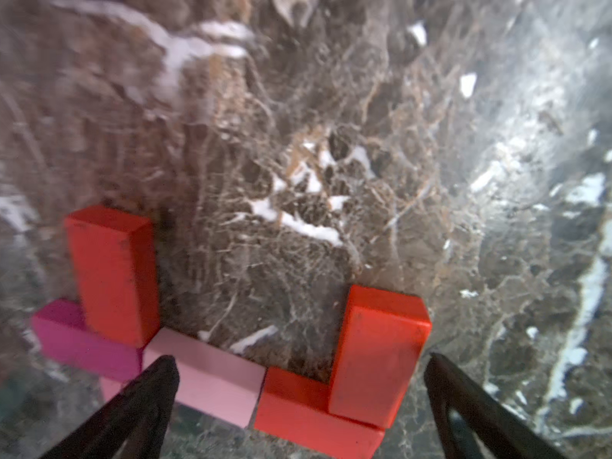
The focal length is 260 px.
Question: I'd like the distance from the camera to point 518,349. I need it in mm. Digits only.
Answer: 111

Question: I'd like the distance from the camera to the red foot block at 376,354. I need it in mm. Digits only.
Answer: 104

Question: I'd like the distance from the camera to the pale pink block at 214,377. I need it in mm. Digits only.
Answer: 125

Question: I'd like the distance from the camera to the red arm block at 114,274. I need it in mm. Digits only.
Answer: 110

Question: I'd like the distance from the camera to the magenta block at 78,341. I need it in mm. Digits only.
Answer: 133

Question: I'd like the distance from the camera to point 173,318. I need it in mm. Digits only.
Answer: 136

